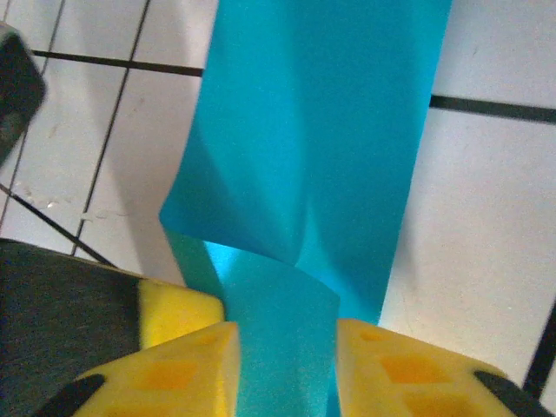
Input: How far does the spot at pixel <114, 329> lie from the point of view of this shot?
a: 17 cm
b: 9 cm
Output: b
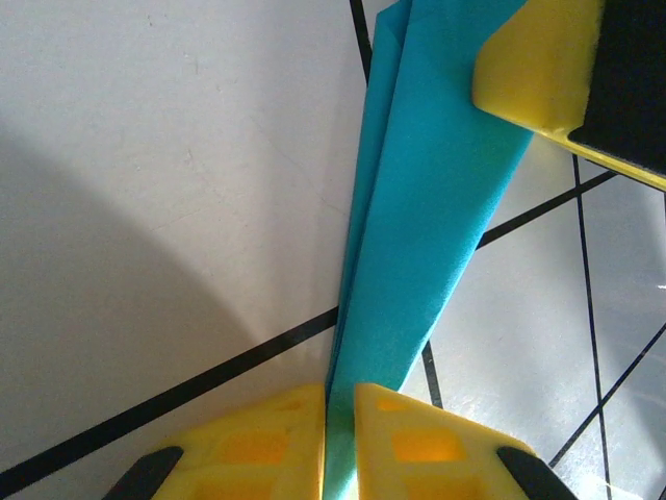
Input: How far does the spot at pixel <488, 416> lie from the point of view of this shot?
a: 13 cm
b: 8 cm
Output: a
